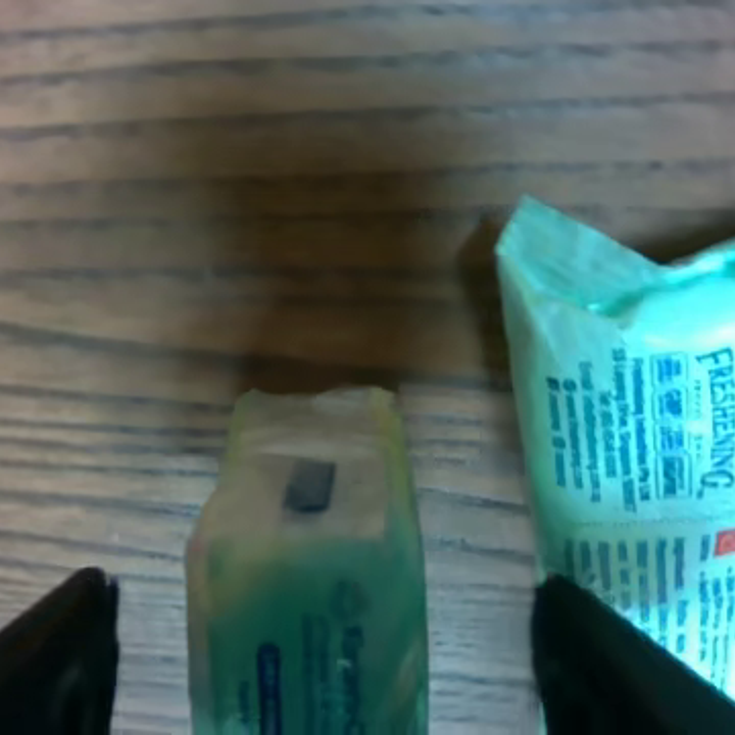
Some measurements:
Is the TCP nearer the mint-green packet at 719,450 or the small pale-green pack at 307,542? the small pale-green pack
